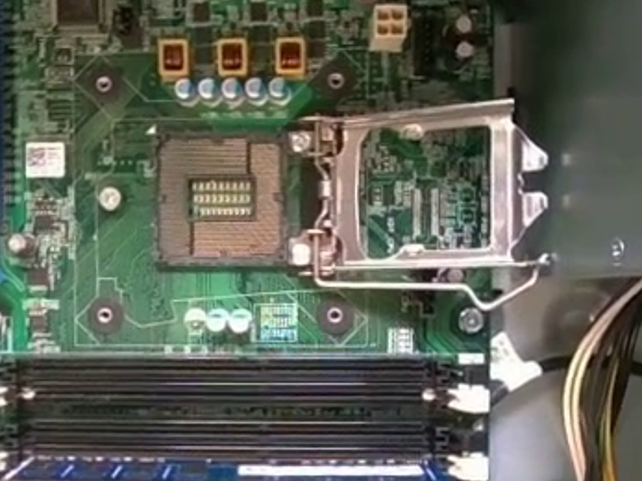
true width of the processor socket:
4.0 centimeters.
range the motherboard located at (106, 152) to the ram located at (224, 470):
10.9 centimeters.
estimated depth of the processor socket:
23.6 centimeters.
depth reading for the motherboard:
23.9 centimeters.
